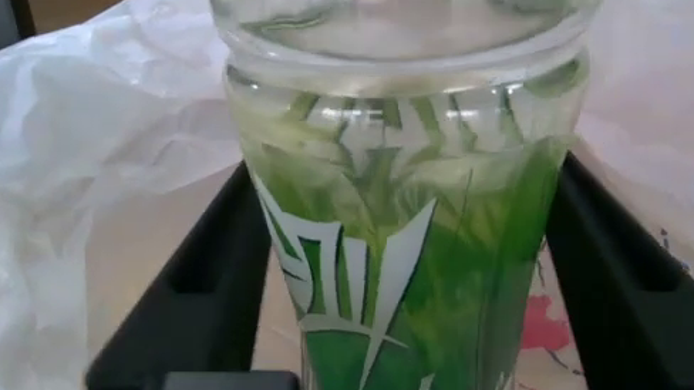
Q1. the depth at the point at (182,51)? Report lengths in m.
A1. From where the picture was taken, the point at (182,51) is about 0.162 meters away.

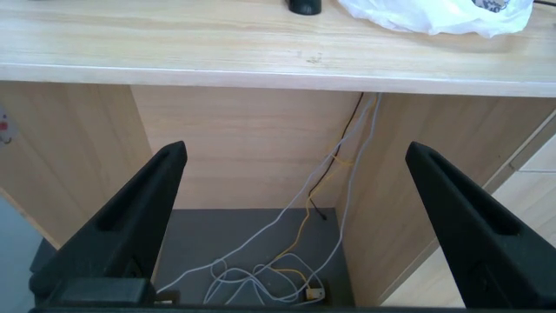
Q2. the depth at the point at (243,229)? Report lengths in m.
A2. From where the picture was taken, the point at (243,229) is about 1.316 meters away.

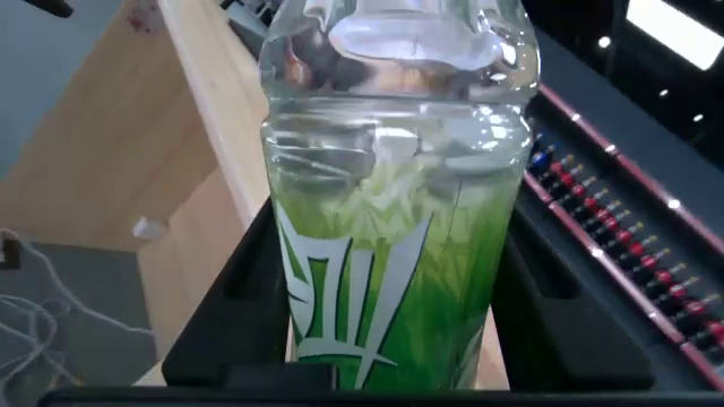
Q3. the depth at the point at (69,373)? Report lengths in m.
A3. From where the picture was taken, the point at (69,373) is about 1.050 meters away.

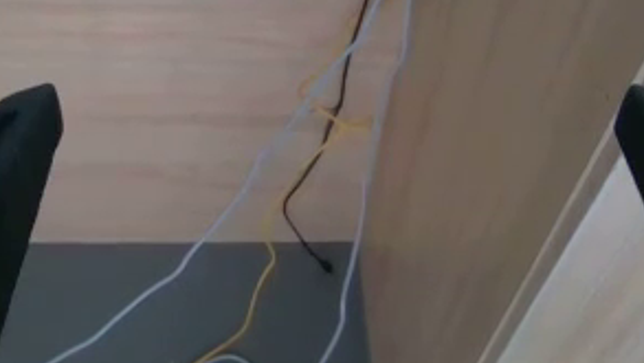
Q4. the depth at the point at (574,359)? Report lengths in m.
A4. From where the picture was taken, the point at (574,359) is about 0.694 meters away.

